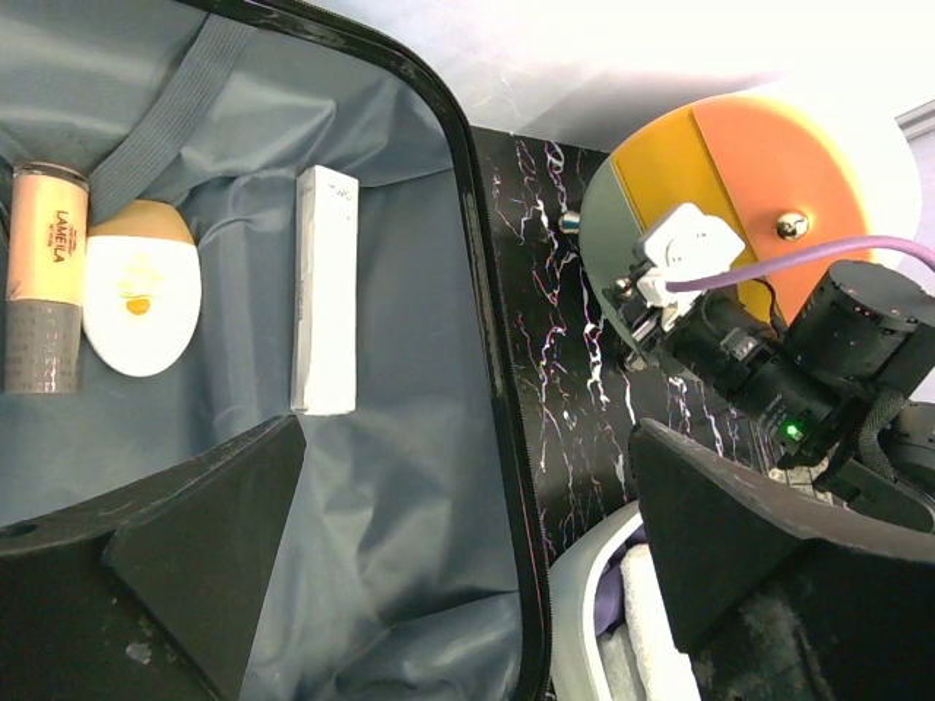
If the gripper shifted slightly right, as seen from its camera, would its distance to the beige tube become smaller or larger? Larger.
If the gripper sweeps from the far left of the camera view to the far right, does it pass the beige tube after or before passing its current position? Before.
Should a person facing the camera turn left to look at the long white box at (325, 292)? No.
